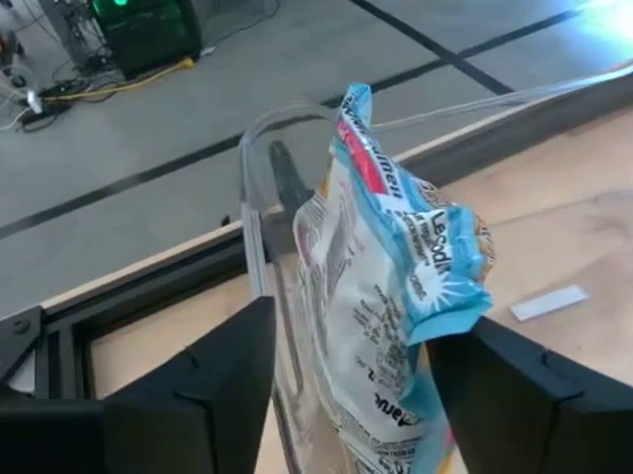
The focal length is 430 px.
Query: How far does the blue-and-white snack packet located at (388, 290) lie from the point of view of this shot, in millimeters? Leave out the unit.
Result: 86
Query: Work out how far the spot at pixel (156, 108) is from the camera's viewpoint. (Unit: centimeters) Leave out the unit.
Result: 232.4
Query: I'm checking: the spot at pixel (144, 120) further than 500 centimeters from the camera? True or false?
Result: false
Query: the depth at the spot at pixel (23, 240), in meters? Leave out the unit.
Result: 1.769
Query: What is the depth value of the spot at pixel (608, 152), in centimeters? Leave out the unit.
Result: 29.2
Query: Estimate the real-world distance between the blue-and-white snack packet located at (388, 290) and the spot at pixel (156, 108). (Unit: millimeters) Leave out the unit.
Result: 2510
